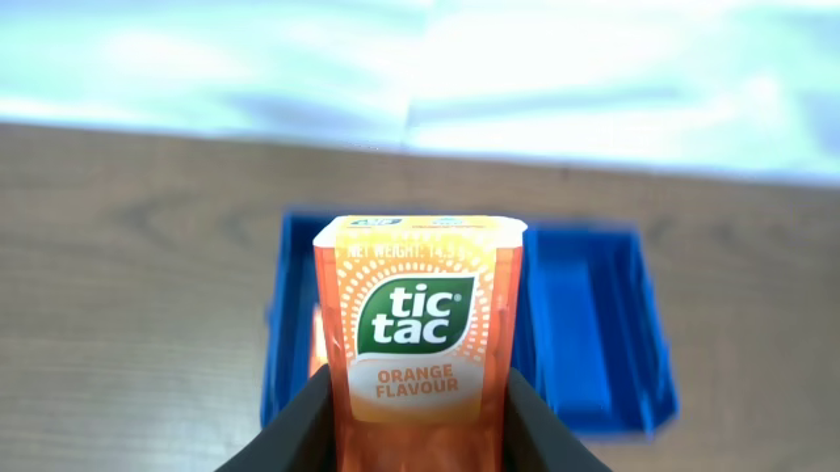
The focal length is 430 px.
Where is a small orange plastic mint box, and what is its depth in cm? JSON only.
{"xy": [418, 273], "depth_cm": 6.6}
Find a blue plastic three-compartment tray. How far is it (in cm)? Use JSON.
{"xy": [591, 352], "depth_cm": 38.1}
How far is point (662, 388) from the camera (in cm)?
31.0
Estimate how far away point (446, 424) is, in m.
0.072
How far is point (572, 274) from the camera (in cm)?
40.6
